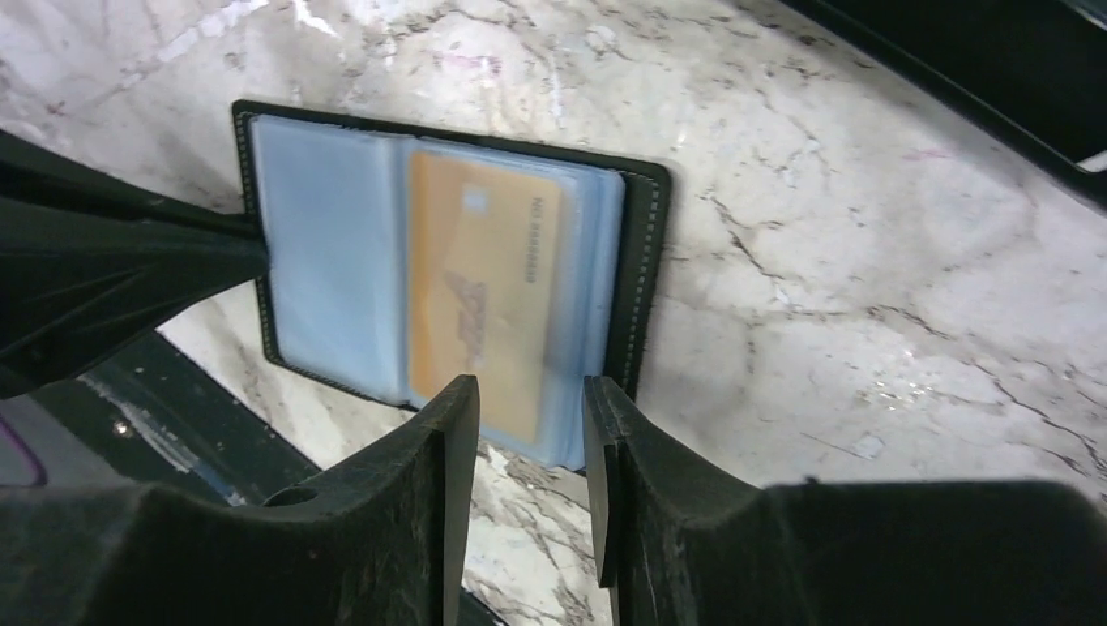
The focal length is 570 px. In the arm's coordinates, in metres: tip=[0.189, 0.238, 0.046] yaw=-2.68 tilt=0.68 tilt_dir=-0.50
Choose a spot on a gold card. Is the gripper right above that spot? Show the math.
Gold card: pixel (482, 208)
Going straight down, the gripper lands at: (567, 353)
Gap right in the image ≈ -0.026 m
Gap up in the image ≈ 0.042 m
Image right, in the arm's axes = (cos(yaw), sin(yaw)) = (cos(-2.68), sin(-2.68)) = (-0.895, -0.445)
Image up, in the arm's axes = (-sin(yaw), cos(yaw)) = (0.445, -0.895)
Move = gap right · image right + gap up · image up = -0.026 · (-0.895, -0.445) + 0.042 · (0.445, -0.895) = (0.042, -0.026) m
Target = tip + move = (0.189, 0.238) + (0.042, -0.026) = (0.231, 0.212) m
Length of the move = √(0.042² + (-0.026)²) = 0.049 m
Lined up (within 0.02 m)? 0.049 ≥ 0.02, so no
